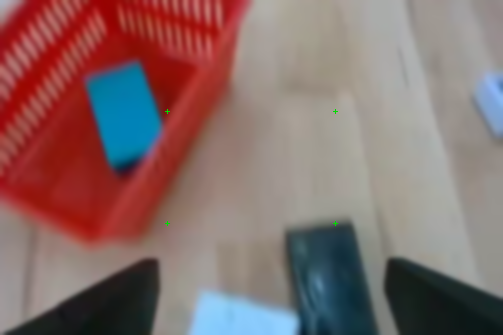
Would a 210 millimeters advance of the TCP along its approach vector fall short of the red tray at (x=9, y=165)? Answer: no
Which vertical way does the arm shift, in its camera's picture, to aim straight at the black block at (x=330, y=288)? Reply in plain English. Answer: Seen from the hand camera, aiming at the black block at (x=330, y=288) calls for a shift down.
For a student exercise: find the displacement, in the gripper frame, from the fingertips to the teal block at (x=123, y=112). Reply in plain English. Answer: The hand-frame displacement from the fingertips to the teal block at (x=123, y=112) is 75 millimeters to the left, 29 millimeters up and 125 millimeters forward.
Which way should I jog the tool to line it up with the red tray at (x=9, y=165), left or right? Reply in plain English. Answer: For alignment with the red tray at (x=9, y=165), the direction of travel is left.
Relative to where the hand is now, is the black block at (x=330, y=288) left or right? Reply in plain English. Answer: To line up with the black block at (x=330, y=288), the gripper must shift right.
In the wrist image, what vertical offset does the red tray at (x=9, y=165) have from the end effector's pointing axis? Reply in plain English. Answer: For the arm to point straight at the red tray at (x=9, y=165), its up/down shift in the gripper's own frame is 1 millimeter up.
